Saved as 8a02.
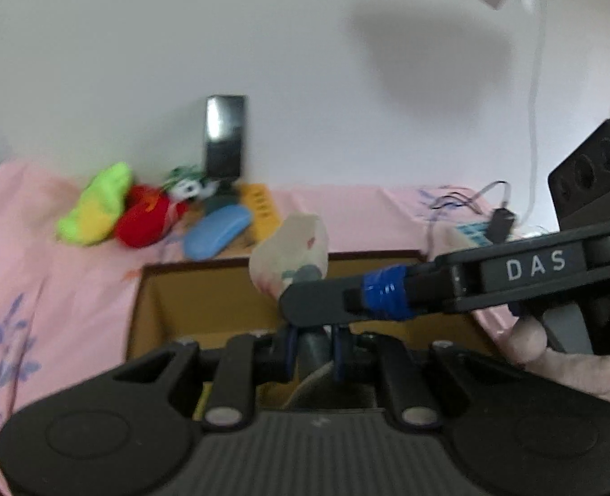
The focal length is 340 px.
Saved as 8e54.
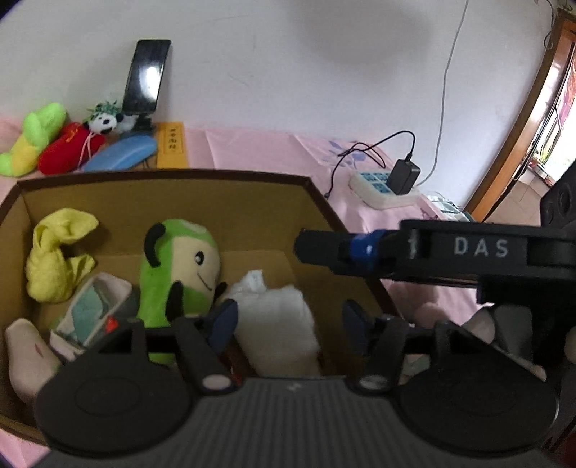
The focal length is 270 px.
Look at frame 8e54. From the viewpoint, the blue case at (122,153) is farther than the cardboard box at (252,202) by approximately 6.1 centimeters.
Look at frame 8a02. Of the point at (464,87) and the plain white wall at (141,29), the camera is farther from the point at (464,87).
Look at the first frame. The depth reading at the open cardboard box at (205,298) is 35.5 centimeters.
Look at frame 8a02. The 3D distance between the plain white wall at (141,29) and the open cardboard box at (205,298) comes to 49.2 centimeters.
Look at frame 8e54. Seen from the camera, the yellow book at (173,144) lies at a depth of 45.4 centimeters.
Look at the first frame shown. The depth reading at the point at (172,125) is 58.3 centimeters.
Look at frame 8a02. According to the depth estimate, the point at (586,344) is 11.2 centimeters from the camera.
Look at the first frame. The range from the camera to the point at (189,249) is 47.4 centimeters.
